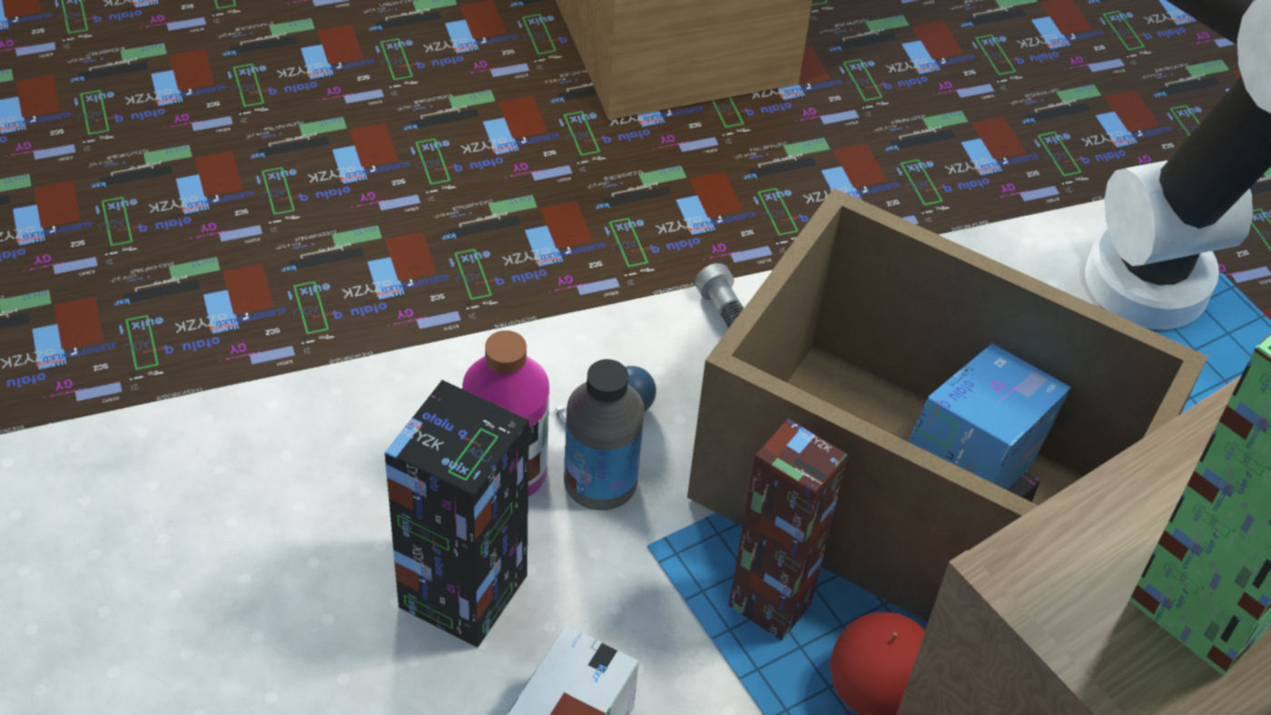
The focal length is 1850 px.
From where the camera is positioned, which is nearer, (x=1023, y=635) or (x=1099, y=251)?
(x=1023, y=635)

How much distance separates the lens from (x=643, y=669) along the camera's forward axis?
1330mm

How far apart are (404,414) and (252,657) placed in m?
0.239

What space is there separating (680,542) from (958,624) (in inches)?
16.25

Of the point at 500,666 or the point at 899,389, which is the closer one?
the point at 500,666

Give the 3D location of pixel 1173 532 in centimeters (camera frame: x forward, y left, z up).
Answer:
(92.0, -26.8, -8.7)

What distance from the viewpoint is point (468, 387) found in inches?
52.82

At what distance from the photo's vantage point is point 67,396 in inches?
87.68

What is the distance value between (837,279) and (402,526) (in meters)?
0.410

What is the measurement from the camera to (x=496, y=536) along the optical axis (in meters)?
1.261

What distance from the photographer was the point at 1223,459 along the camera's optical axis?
865mm

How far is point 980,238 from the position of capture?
161.4 centimetres

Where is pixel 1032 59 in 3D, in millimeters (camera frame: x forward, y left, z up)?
(2702, -581, 436)

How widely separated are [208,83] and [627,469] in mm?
1413

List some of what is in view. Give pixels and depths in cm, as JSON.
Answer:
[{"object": "bolt", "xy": [719, 290], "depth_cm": 152.7}]

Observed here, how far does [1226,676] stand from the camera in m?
0.953

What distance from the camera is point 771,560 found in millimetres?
1285

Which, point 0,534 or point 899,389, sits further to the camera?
point 899,389
